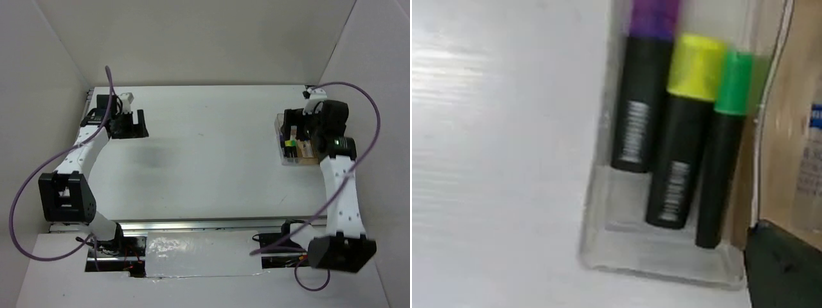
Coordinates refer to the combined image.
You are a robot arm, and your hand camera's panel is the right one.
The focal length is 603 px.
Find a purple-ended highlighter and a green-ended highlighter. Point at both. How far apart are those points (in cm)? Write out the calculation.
Purple-ended highlighter: at (642, 74), depth: about 31.9 cm
Green-ended highlighter: at (721, 144), depth: about 31.6 cm
Difference in the image plane: about 5.6 cm
Depth difference = 31.9 - 31.6 = 0.3 cm
Total distance = sqrt(difference in the image plane^2 + depth difference^2) = sqrt(5.6^2 + 0.3^2) = 5.6 cm
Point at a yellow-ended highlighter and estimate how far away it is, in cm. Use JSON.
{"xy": [686, 131], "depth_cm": 32.1}
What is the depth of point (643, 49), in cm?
31.7
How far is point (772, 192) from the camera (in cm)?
34.5
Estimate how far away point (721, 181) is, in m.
0.321
